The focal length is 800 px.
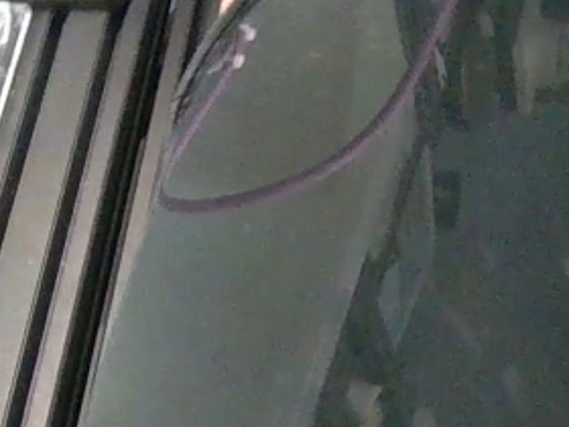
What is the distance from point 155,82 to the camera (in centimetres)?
38.2

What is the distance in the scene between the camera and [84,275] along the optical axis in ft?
1.103

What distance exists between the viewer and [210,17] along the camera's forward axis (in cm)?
38.9

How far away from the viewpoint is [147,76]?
383mm

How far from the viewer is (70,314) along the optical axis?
1.076 feet

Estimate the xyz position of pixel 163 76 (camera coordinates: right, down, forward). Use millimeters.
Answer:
(-57, -64, 381)

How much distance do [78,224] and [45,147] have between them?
44 millimetres

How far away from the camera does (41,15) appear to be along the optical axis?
40.0cm

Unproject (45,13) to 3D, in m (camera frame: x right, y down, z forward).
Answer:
(-0.118, -0.098, 0.400)

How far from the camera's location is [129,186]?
1.177ft

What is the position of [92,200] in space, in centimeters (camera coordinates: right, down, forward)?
(-8.5, -0.5, 35.1)

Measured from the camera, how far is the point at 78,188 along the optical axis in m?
0.360

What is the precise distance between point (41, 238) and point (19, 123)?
62 millimetres

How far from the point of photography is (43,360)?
12.65 inches
